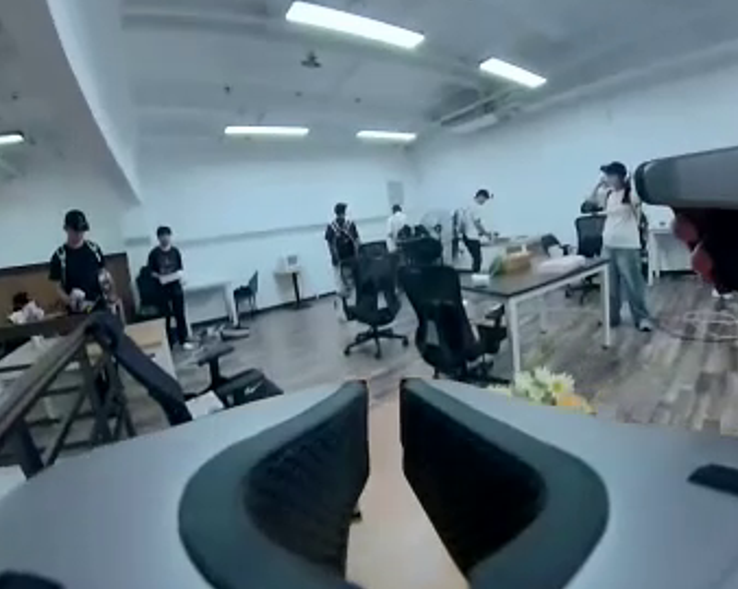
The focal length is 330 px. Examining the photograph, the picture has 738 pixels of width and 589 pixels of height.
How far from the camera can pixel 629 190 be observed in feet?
8.268

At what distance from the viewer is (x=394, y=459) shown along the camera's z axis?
2.538 ft

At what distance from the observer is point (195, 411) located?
1.723 metres

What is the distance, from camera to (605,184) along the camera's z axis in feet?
8.769

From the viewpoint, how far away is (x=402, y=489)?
675 millimetres
